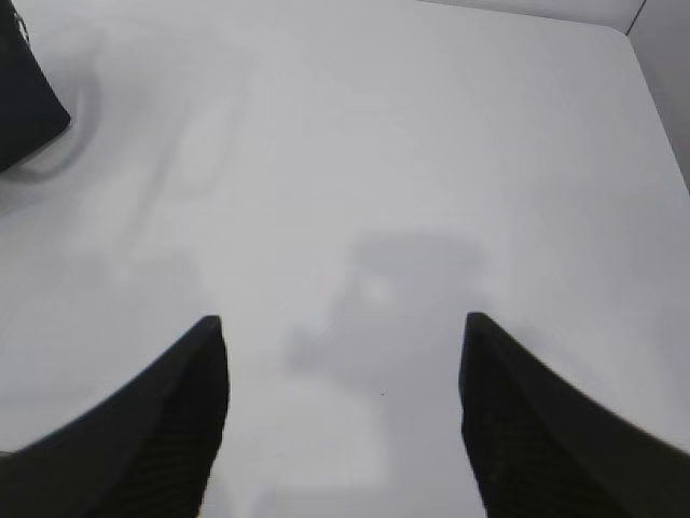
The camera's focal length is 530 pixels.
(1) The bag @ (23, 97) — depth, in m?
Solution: 0.419m.
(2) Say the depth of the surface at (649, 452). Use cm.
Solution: 6.9cm.
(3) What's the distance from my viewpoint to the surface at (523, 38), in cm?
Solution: 61.0cm.
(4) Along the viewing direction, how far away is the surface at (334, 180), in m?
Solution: 0.456m.
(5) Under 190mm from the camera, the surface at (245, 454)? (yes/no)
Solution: No.
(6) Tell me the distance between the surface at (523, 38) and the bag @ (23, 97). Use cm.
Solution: 50.8cm.
